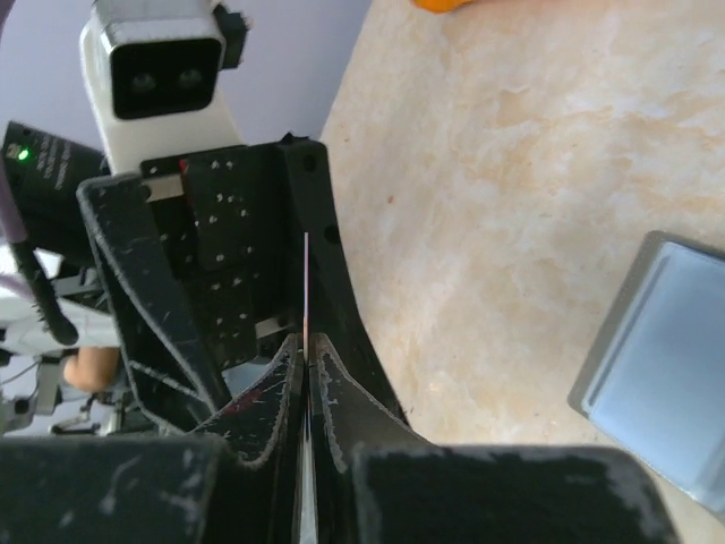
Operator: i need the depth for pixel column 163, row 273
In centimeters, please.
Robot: approximately 17.2 cm
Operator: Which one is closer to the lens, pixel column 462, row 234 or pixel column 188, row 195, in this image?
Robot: pixel column 188, row 195
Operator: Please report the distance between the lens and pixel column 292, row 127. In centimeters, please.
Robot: approximately 70.8 cm
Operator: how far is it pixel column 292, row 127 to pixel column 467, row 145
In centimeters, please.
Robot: approximately 37.6 cm
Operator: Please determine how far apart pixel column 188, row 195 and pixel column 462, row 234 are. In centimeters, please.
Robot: approximately 24.4 cm
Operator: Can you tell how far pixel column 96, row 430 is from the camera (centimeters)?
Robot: approximately 265.8 cm
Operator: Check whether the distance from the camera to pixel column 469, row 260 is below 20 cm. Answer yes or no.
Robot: no
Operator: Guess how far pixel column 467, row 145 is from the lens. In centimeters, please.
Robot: approximately 40.0 cm
